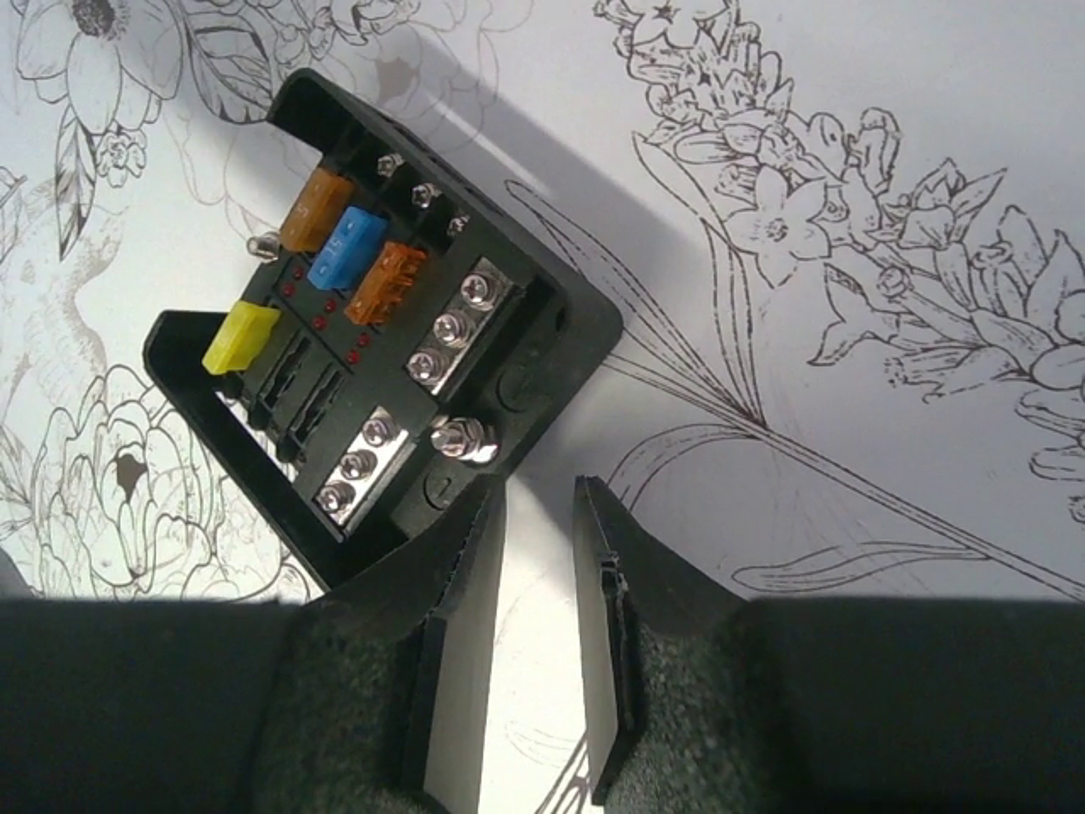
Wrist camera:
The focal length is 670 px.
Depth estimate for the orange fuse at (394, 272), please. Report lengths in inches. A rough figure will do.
5 inches.

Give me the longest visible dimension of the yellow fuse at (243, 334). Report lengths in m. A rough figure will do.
0.02 meters.

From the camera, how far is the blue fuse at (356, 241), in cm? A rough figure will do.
14 centimeters.

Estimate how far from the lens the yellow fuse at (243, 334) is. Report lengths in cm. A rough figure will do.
15 centimeters.

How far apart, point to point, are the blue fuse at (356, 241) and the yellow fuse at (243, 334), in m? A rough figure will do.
0.04 meters.

